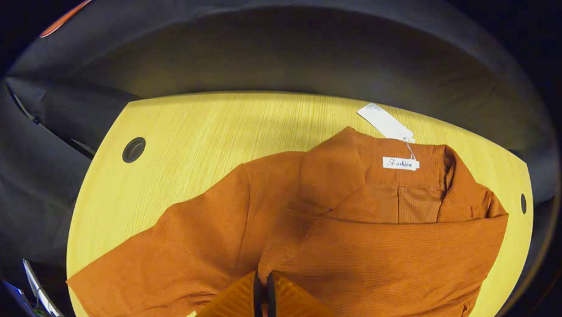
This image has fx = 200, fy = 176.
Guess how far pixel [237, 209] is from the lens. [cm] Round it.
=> The z-distance from the camera to pixel [237, 209] is 20 cm.
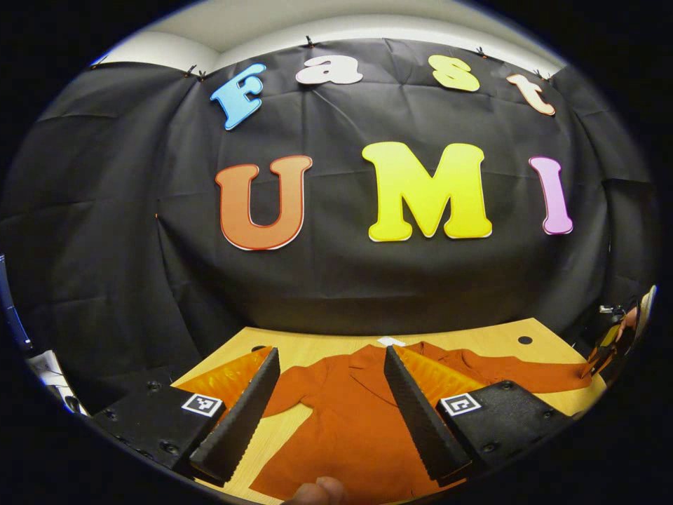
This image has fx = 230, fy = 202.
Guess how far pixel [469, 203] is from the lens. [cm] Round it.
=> The z-distance from the camera to pixel [469, 203] is 51 cm.
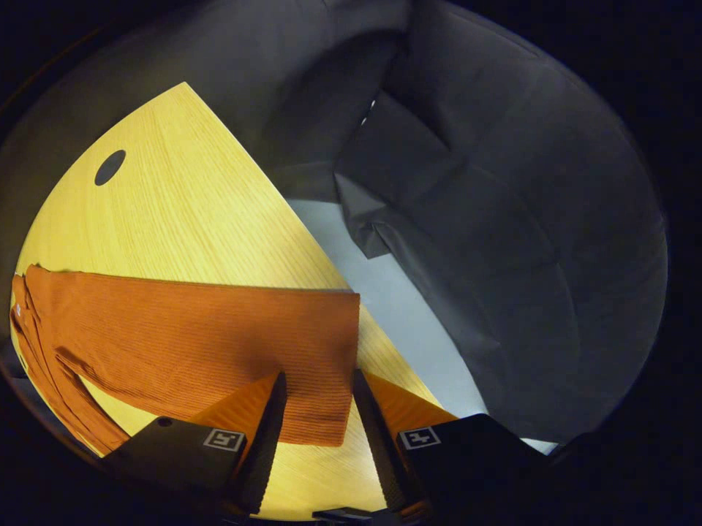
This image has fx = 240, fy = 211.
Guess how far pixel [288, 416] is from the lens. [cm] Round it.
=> The z-distance from the camera to pixel [288, 416] is 13 cm.
